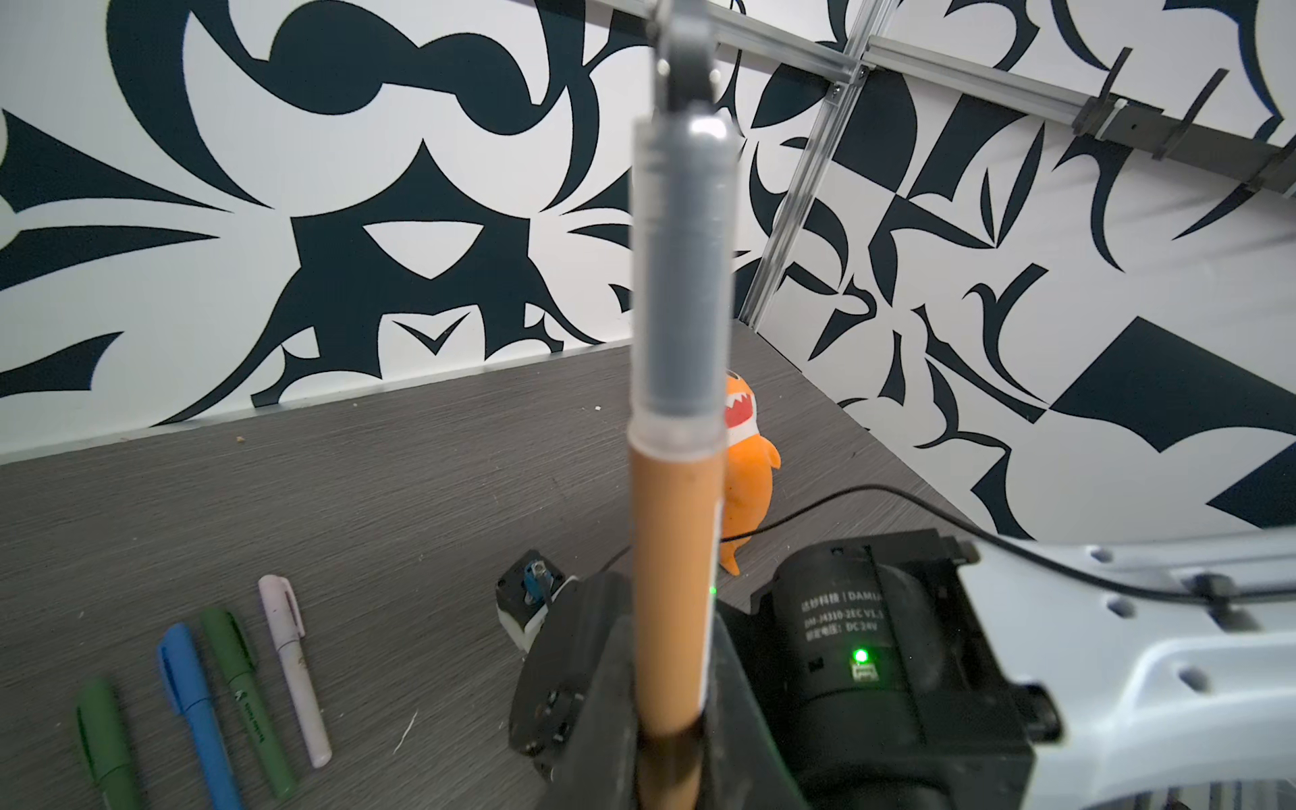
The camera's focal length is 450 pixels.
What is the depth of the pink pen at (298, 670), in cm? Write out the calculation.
Real size ≈ 13.5 cm
Edge pixels: (272, 574), (324, 765)
Apparent size = √((324 − 272)² + (765 − 574)²) = 198 px
Depth = focal length × real size / apparent size = 450 × 13.5 / 198 = 30.7 cm
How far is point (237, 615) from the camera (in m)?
0.330
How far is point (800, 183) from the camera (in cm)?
79.7
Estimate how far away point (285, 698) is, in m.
0.303
